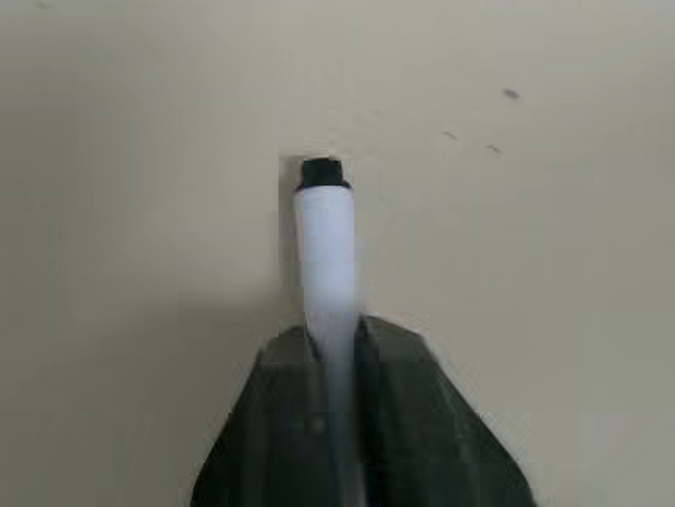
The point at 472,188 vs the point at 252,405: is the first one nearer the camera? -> No.
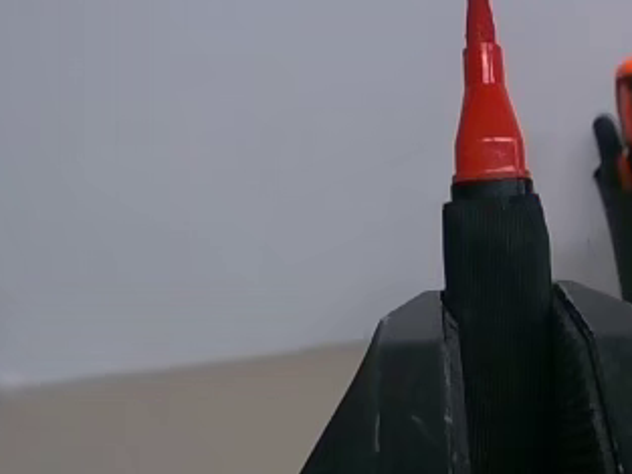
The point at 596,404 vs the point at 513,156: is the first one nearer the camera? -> Yes.
